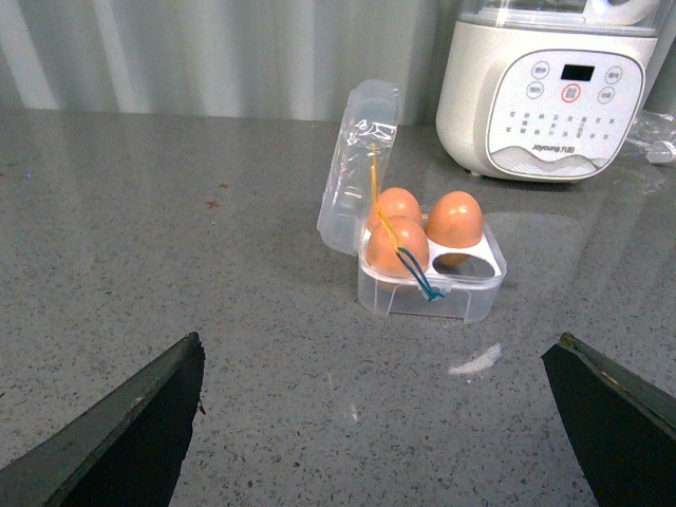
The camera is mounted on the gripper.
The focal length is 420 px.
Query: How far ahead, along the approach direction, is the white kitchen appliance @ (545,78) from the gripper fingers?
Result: 36.9 centimeters
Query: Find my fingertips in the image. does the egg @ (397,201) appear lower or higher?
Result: higher
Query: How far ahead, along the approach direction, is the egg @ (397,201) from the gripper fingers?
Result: 20.6 centimeters
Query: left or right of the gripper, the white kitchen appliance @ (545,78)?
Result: right
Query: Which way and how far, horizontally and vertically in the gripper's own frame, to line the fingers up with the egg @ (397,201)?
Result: right by 3.5 centimeters, down by 4.6 centimeters
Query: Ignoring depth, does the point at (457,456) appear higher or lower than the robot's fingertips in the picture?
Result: lower
